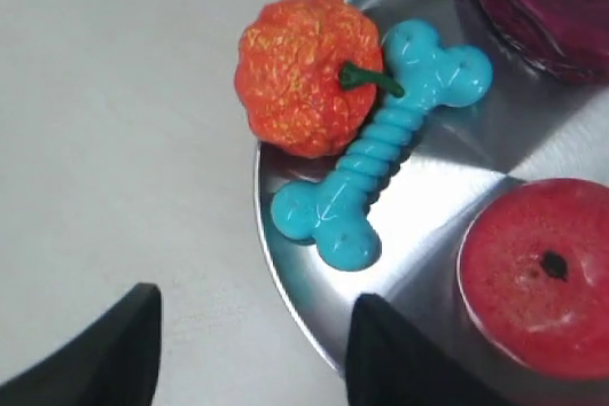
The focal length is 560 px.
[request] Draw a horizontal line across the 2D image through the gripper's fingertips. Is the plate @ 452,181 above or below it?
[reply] above
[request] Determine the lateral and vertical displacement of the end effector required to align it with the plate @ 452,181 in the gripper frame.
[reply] right: 10.5 cm, down: 2.3 cm
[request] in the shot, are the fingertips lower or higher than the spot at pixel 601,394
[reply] higher
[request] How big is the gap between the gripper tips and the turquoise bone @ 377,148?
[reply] 17.2 cm
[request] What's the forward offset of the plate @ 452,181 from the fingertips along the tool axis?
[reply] 16.8 cm
